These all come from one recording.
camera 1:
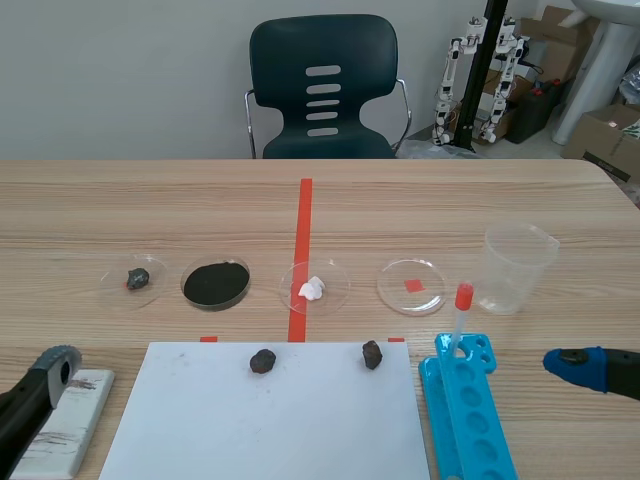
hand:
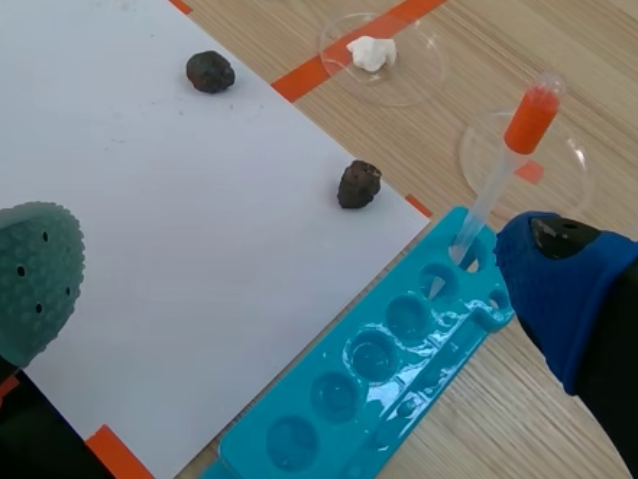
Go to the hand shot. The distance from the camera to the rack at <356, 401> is 0.249 metres.
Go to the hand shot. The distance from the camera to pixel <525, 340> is 0.313 metres.
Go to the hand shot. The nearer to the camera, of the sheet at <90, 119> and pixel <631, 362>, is pixel <631, 362>.
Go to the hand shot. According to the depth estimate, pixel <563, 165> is 0.382 metres from the camera.
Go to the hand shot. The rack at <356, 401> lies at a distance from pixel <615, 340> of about 0.173 metres.
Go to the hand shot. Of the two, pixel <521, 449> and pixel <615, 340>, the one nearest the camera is pixel <615, 340>.
